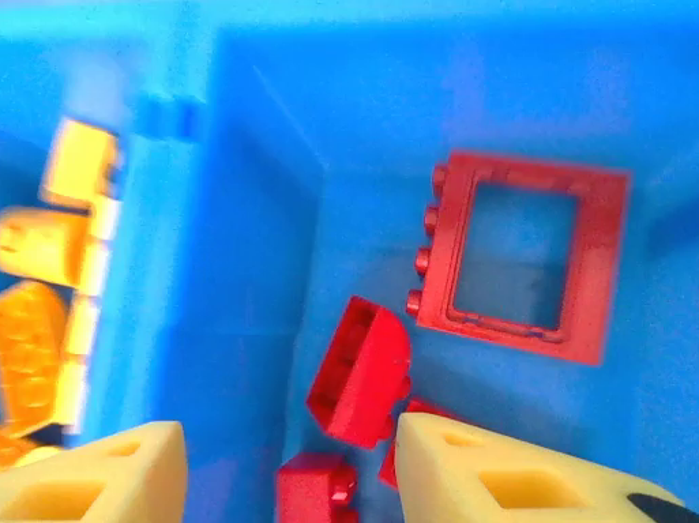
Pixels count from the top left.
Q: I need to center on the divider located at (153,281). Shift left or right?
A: left
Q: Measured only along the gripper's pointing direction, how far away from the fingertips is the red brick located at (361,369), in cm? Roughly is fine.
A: 8 cm
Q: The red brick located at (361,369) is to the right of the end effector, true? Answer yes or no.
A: yes
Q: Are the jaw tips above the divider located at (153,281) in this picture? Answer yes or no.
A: no
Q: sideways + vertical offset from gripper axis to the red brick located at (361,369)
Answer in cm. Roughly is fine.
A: 3 cm to the right, then 5 cm down
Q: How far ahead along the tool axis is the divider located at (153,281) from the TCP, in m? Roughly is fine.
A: 0.04 m
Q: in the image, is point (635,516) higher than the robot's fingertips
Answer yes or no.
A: no
